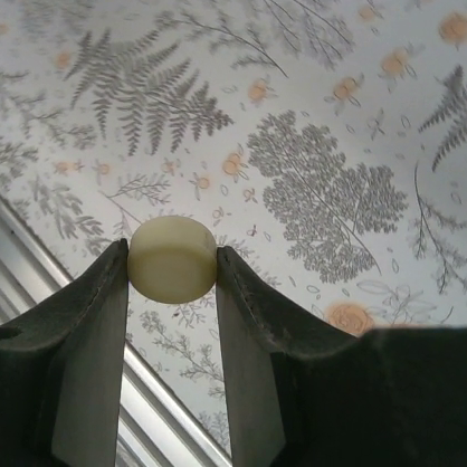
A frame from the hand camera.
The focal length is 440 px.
[request] What's the camera's distance to the pale yellow cap seen at (173,257)? Answer in centimetres. No need to be exact.
[reply] About 13 cm from the camera.
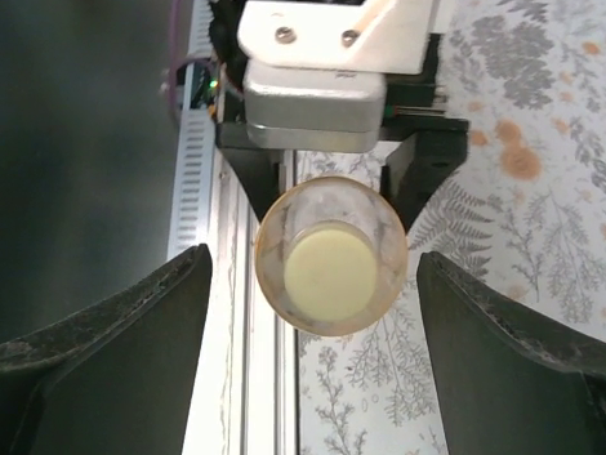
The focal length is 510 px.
[request] What's the camera's distance to the ribbed metal rail seen at (227,404)? Answer in centimetres. No need to be exact.
[reply] About 46 cm from the camera.
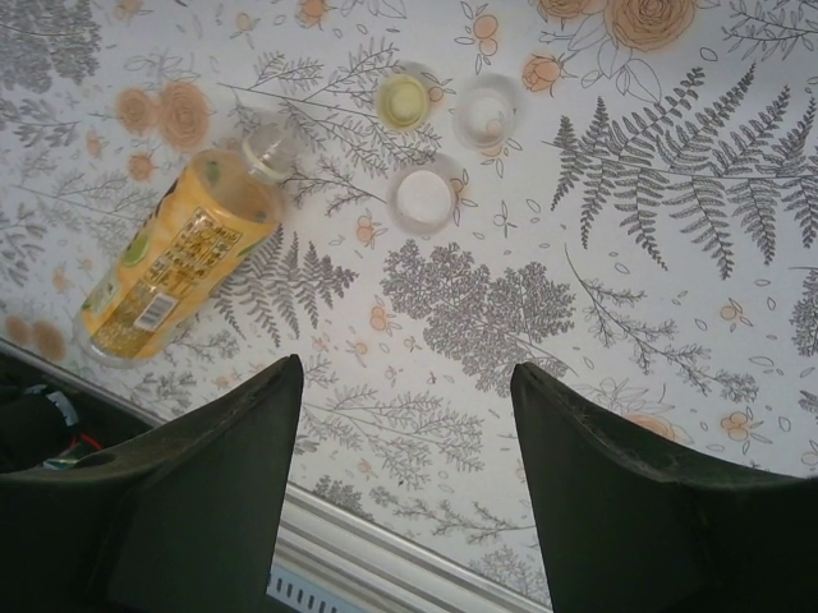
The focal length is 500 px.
[request] What's the camera's distance to the aluminium rail seen at (384,562)? Answer in centimetres. No need to be exact.
[reply] About 40 cm from the camera.
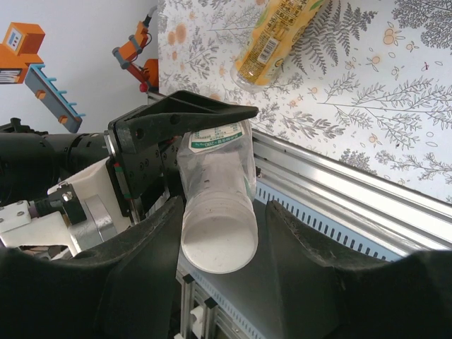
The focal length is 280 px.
[request] What's the camera's distance to the orange-yellow bottle seen at (272,39)? Answer in centimetres. No need to be exact.
[reply] About 37 cm from the camera.
